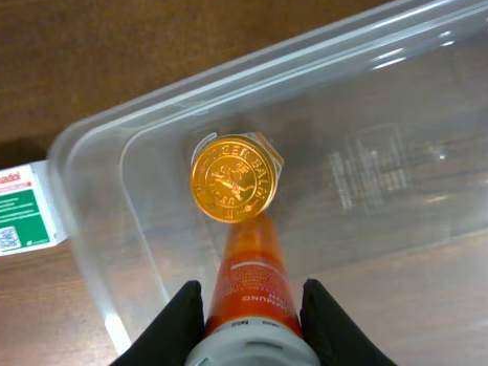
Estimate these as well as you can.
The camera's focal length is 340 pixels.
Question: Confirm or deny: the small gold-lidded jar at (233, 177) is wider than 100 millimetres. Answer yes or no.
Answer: No.

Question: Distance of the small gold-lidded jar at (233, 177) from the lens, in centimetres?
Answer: 15.8

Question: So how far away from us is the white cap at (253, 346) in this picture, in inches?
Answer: 2.7

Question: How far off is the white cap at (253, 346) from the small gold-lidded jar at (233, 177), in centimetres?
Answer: 9.7

